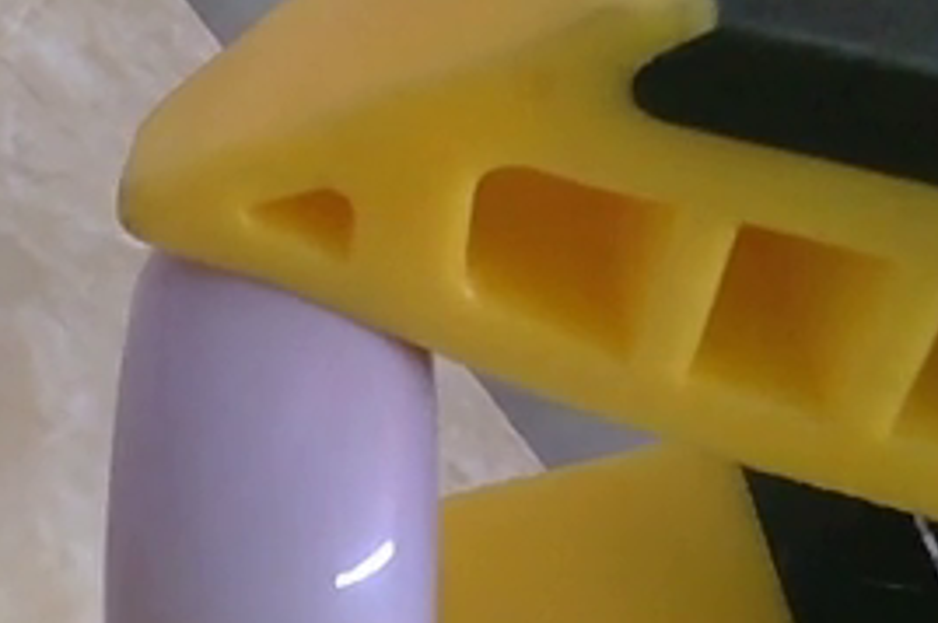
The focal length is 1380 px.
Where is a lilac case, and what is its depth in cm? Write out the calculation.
Pixel: (271, 603)
Edges: (105, 569), (433, 586)
Apparent size = sqrt((433 - 105)^2 + (586 - 569)^2) = 328 px
Real size: about 2.0 cm
Distance from the camera = focal length * real size / apparent size = 1380 * 2.0 / 328 = 8.4 cm
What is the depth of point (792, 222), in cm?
6.8
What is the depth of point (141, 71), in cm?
59.4
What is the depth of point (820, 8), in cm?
6.5
